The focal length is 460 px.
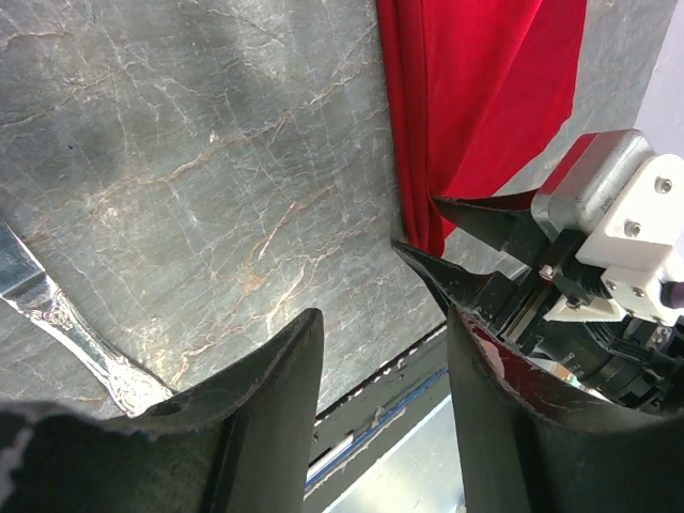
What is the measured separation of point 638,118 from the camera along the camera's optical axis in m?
0.636

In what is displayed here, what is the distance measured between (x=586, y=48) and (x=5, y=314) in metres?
0.458

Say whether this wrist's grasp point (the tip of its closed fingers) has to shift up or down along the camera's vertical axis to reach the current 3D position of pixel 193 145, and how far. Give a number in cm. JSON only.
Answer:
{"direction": "up", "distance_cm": 6.2}

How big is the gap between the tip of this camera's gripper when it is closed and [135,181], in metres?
0.104

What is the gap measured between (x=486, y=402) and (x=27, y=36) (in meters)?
0.157

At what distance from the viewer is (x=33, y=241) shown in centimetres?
16.3

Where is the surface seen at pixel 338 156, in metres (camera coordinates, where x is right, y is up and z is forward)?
(-0.001, 0.052, 0.242)

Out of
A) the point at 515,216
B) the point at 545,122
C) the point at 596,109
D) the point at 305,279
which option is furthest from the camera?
the point at 596,109

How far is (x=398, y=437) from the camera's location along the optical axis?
0.447m

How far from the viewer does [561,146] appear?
0.453 metres

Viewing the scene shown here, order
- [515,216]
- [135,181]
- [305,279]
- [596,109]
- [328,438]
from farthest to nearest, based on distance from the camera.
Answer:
[596,109] → [328,438] → [305,279] → [515,216] → [135,181]

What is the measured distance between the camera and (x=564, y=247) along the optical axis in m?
0.149

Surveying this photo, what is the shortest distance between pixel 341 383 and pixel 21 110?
254mm

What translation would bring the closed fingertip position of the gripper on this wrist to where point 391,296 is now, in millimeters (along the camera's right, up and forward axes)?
(24, -10, 189)

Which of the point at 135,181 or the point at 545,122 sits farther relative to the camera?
the point at 545,122

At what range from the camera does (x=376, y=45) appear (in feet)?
0.750

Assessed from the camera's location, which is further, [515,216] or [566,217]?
[515,216]

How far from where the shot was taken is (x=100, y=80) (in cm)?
15.6

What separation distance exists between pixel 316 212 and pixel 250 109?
69 millimetres

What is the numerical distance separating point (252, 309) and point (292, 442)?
0.150 metres

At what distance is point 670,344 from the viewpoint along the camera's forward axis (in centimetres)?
19.8

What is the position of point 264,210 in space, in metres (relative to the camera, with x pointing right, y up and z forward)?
(-0.036, 0.022, 0.224)

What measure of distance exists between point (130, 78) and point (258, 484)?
0.462 ft

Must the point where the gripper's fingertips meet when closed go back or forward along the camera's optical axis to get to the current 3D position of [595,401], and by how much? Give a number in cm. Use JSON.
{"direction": "back", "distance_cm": 7.8}

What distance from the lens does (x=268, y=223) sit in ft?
0.752

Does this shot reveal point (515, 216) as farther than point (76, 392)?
Yes

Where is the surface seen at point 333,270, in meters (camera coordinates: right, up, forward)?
(-0.004, -0.009, 0.278)
